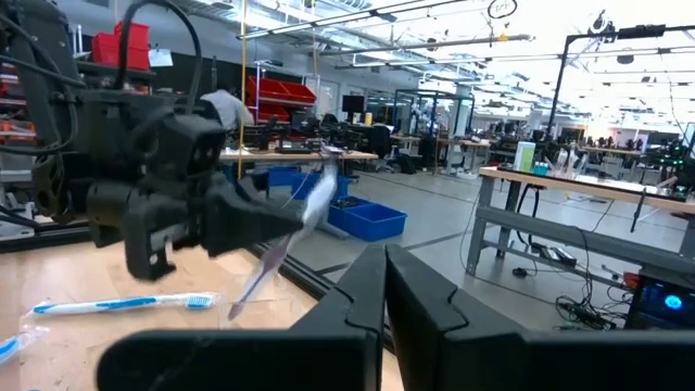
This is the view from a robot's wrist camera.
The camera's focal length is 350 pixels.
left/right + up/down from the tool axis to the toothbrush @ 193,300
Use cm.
left 20.4 cm and down 21.7 cm
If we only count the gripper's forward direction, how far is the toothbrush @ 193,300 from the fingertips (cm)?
about 26.5 cm
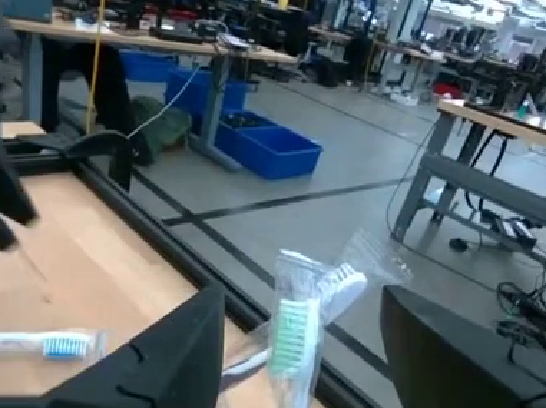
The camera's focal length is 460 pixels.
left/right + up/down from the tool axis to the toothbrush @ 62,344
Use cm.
left 14.9 cm and down 13.9 cm
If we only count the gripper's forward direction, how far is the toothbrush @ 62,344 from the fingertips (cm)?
about 17.9 cm
